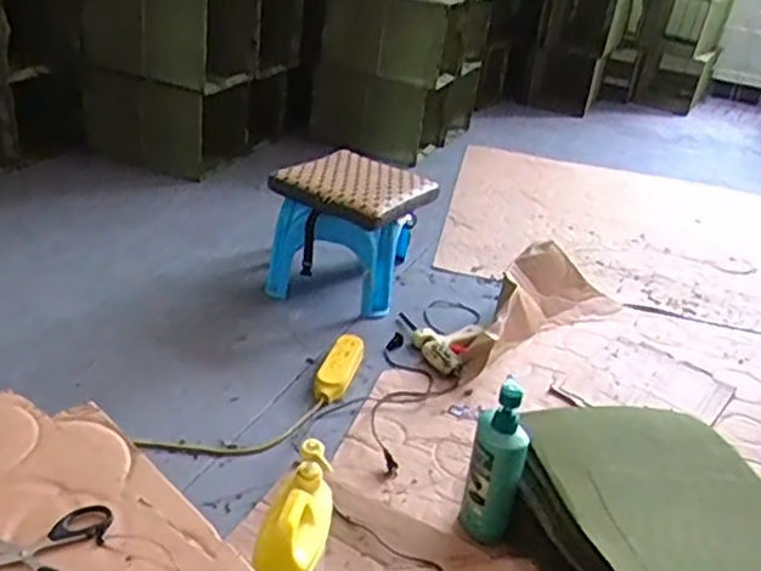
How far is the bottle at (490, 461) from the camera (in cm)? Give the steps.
Endpoints: (514, 379), (479, 542)
True size ~ 24.6 cm
Size in pixels = sqrt((514 - 479)**2 + (542 - 379)**2) = 167 px
Focal length ~ 750 px
Distance from the camera = focal length * true size / size in pixels = 750 * 24.6 / 167 = 110.5 cm
